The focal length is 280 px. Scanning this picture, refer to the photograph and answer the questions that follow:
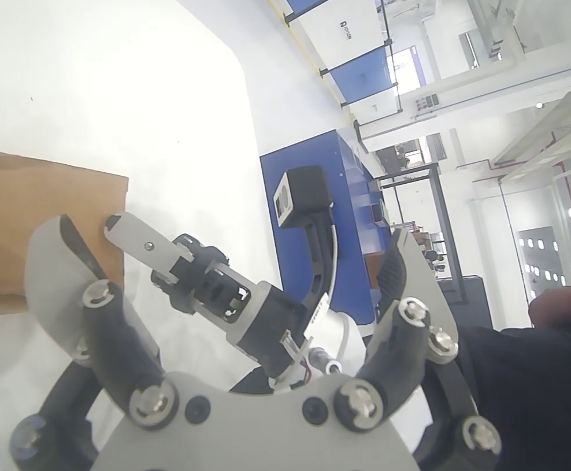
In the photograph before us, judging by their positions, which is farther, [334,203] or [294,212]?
[334,203]

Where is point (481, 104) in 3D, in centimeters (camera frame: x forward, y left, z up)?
(497.5, -350.8, 233.0)

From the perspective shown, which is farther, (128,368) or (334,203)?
(334,203)

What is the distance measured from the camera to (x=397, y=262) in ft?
0.363

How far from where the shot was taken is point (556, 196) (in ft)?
20.397

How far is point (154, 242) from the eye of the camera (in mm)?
166

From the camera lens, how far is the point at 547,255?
624.1cm

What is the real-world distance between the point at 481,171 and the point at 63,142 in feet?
27.056

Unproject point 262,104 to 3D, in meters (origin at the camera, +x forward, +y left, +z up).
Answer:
(2.310, 0.198, 1.130)

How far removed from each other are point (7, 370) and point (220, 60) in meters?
0.543

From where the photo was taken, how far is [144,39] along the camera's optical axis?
32.7cm

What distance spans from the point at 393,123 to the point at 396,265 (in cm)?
663.2

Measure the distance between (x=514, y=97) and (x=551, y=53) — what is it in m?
0.900

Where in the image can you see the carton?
(9, 221)

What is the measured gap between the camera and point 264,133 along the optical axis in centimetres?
225.1

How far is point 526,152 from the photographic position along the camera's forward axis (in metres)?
6.506

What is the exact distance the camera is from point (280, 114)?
2643mm

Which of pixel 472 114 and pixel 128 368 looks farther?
pixel 472 114
